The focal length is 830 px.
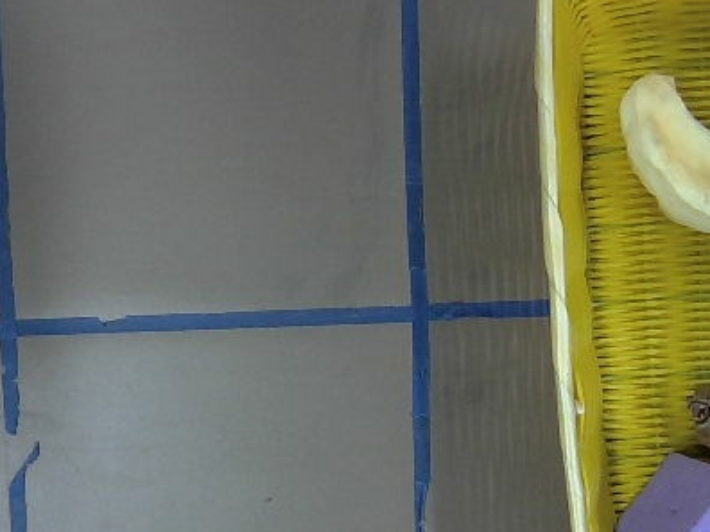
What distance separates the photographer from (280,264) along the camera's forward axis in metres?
0.486

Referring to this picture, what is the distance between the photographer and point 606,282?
1.590ft

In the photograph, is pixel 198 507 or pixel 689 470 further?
pixel 198 507

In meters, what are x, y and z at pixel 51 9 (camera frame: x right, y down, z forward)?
(-0.174, -0.147, 0.481)

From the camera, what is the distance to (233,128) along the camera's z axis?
19.06 inches

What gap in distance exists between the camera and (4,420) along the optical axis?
0.484 m

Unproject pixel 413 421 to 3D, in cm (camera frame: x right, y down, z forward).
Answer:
(3.4, 9.2, 48.9)

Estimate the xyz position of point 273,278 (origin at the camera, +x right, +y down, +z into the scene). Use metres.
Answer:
(-0.048, 0.007, 0.486)

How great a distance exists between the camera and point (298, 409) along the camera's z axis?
0.487m

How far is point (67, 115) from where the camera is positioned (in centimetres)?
48.2

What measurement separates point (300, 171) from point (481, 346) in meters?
0.147

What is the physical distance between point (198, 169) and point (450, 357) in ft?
0.603

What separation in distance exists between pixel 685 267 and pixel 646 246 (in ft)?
0.086

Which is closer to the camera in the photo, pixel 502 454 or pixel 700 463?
pixel 700 463

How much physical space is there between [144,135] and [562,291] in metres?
0.250

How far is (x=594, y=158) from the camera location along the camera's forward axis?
485 millimetres

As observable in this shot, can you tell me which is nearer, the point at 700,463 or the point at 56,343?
the point at 700,463

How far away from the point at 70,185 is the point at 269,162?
4.59 inches

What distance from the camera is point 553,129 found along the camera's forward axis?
0.426 m

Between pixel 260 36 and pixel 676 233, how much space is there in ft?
0.865

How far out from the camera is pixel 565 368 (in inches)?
16.54
